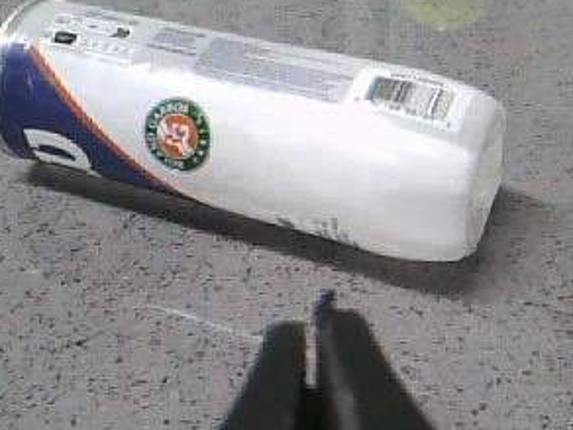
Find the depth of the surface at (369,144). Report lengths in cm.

34.5

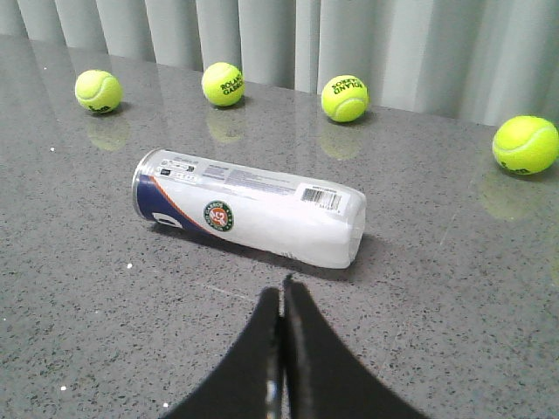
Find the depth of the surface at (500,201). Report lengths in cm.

46.4

